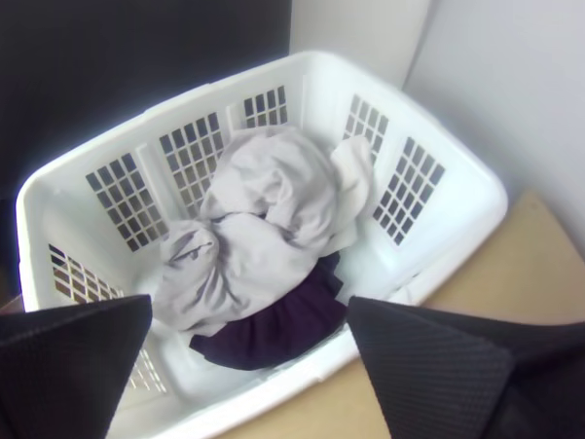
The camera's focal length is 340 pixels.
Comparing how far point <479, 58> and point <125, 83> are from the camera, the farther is point <125, 83>.
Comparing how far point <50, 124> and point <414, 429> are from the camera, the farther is point <50, 124>.
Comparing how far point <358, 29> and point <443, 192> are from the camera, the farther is point <358, 29>.
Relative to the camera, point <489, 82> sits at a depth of 59.5 centimetres.
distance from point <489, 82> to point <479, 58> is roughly 5.4 centimetres
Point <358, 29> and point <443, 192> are 66.0 centimetres apart.
